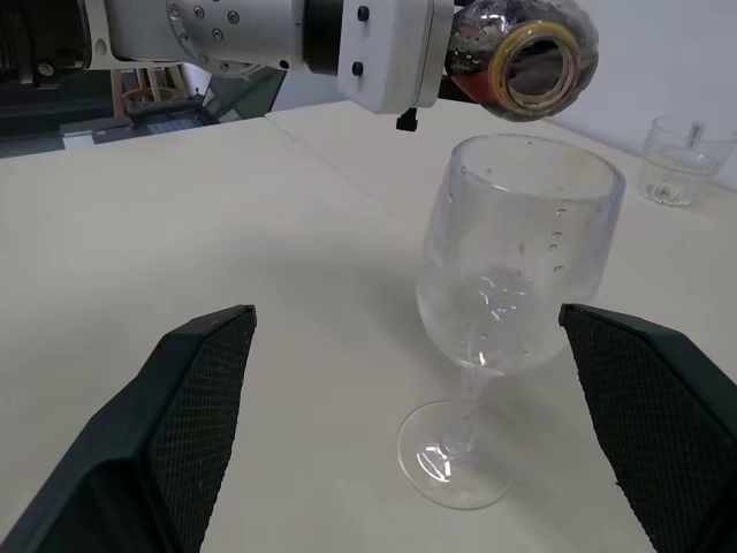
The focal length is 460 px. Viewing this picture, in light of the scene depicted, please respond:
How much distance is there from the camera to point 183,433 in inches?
2.60

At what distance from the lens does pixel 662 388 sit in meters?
0.07

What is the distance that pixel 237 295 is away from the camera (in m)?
0.36

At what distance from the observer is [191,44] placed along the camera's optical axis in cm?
22.1

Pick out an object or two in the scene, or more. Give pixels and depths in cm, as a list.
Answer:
- drink (542, 33): 15.3 cm

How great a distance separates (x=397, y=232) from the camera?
0.44 metres

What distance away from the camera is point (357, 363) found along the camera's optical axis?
30.6 centimetres

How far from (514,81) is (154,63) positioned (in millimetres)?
187

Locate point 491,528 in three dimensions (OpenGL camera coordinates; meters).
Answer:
(0.063, -0.122, -0.223)

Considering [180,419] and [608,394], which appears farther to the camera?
[608,394]

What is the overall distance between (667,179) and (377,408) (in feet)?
1.42

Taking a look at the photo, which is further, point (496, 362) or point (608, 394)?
point (496, 362)

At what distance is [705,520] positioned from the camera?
0.06 metres

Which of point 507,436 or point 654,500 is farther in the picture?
point 507,436

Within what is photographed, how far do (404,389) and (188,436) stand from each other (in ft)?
0.76

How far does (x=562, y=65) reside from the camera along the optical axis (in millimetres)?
158

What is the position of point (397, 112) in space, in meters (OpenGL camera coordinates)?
(0.014, 0.067, -0.182)

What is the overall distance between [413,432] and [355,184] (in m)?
0.32
